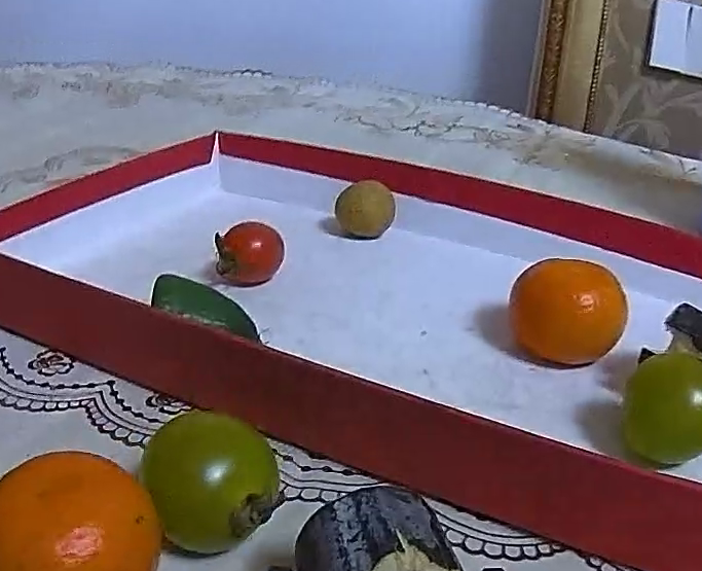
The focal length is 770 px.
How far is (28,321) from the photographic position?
0.268 metres

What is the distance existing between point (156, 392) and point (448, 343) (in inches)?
4.32

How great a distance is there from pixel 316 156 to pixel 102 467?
274 mm

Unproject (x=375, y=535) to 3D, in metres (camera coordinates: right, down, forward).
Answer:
(0.004, 0.043, 0.127)

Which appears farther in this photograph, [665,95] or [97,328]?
[665,95]

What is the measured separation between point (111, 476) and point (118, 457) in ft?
0.212

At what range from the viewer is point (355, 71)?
105.1 cm

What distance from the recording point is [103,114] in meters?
0.607

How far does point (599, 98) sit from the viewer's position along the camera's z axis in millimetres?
908

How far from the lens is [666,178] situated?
1.851 ft

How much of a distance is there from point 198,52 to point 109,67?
0.274m

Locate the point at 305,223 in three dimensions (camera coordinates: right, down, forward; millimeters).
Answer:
(-23, -31, 389)

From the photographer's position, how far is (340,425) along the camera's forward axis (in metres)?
0.208

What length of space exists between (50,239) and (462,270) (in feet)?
0.613

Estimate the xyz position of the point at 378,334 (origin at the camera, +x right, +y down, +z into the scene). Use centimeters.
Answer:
(1.0, 1.9, 29.2)

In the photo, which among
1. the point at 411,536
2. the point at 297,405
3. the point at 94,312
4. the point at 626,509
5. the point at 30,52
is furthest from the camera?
the point at 30,52

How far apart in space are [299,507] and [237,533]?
29 mm

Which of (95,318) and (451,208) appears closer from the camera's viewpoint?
(95,318)

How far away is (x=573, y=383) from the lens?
0.268m

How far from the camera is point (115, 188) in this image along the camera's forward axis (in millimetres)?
363

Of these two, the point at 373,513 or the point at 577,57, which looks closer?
the point at 373,513

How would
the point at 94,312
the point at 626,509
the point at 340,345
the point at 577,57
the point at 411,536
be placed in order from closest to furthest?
the point at 411,536, the point at 626,509, the point at 94,312, the point at 340,345, the point at 577,57

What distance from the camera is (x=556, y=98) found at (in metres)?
0.908
